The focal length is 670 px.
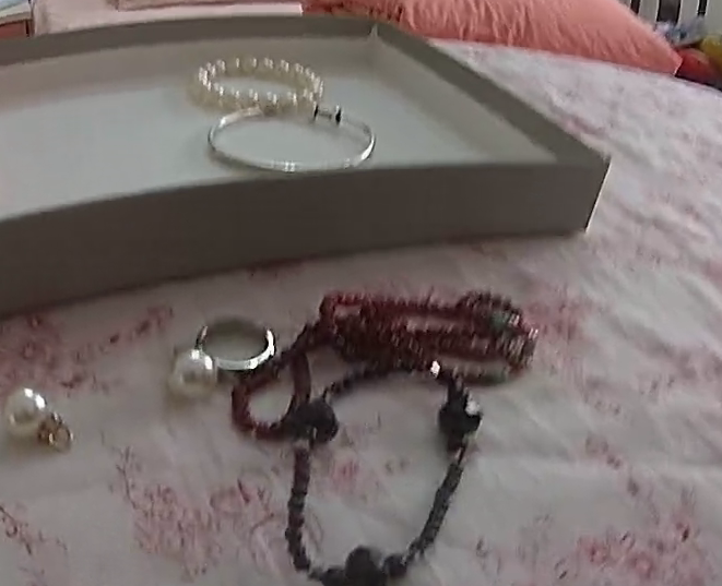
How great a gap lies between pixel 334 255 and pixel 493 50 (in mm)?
361

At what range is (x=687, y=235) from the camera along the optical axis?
0.998 ft

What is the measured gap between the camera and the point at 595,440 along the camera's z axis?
17.9cm

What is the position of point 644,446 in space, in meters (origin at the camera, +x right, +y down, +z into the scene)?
(0.083, 0.041, 0.180)

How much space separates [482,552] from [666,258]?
191 millimetres

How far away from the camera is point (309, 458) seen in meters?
0.156

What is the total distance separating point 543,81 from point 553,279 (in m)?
0.282

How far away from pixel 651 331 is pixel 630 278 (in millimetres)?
33

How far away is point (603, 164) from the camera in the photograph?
0.254 m

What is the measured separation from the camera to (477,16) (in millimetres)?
1204

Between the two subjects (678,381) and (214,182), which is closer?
(214,182)

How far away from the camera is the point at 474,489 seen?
157mm

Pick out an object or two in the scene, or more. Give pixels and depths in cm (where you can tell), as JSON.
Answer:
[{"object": "loose pearl earring", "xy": [32, 411], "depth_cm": 14.5}, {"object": "dark red bead strand", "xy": [416, 329]}, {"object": "dark bead necklace", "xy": [373, 451]}, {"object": "grey tray", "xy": [143, 265], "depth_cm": 19.4}, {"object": "silver ring", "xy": [236, 343]}]

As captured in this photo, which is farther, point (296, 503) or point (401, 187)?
point (401, 187)

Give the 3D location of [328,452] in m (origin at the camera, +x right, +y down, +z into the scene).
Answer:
(-0.008, 0.039, 0.160)

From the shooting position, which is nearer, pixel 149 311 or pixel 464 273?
pixel 149 311

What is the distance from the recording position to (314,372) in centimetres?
18.1

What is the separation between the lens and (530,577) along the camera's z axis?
13.9 centimetres
